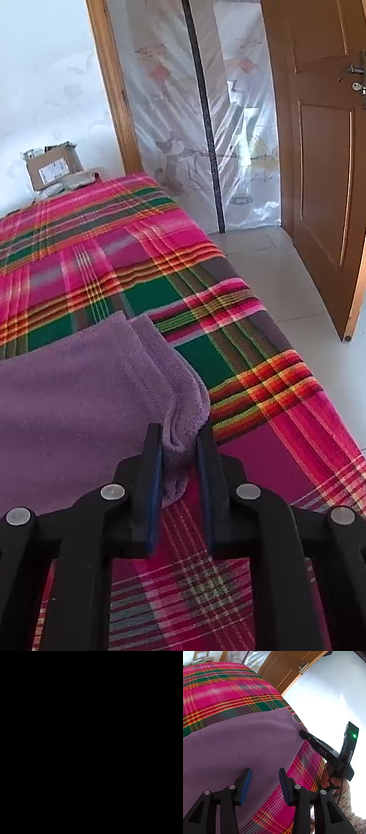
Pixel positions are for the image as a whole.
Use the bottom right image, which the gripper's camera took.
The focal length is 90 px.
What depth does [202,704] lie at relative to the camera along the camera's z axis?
0.121 meters

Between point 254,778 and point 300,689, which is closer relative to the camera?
point 254,778

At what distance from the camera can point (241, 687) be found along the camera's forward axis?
21.2cm

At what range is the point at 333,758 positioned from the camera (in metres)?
0.138

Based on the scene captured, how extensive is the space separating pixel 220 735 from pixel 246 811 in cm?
12.1

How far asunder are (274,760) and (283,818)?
11.5 centimetres

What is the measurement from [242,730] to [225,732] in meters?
0.032

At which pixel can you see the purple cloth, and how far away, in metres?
(227,752), 0.112 metres

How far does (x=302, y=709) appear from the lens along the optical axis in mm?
1153

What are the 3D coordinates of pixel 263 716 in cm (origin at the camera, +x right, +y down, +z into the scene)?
(-2.4, -5.7, 18.6)

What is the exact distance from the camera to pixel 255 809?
0.099 metres

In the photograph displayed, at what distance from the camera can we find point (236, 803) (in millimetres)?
59

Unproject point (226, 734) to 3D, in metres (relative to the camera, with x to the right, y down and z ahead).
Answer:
(-0.076, -0.014, 0.122)

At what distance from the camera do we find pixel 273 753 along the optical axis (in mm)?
162

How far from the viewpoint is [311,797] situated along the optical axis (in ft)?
0.220

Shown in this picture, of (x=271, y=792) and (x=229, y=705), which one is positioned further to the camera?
(x=229, y=705)

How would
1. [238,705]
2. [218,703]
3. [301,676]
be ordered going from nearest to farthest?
1. [218,703]
2. [238,705]
3. [301,676]

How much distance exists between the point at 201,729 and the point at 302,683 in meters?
1.269

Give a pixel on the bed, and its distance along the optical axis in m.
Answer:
[213, 692], 0.148 m
